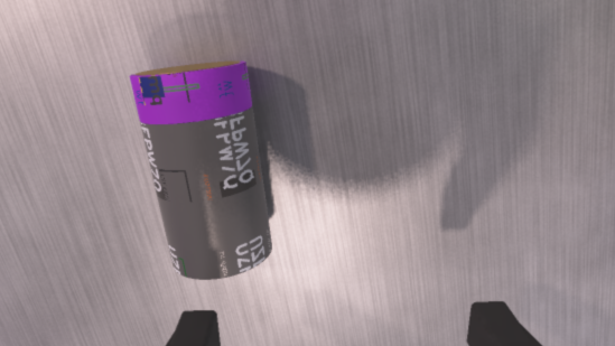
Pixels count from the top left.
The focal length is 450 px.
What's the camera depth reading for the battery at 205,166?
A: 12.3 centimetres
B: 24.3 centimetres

A

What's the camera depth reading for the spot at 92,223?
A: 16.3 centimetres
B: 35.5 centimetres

A

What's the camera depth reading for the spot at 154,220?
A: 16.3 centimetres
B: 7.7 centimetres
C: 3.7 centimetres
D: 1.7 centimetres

A

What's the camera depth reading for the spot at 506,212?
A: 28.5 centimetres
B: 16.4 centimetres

B

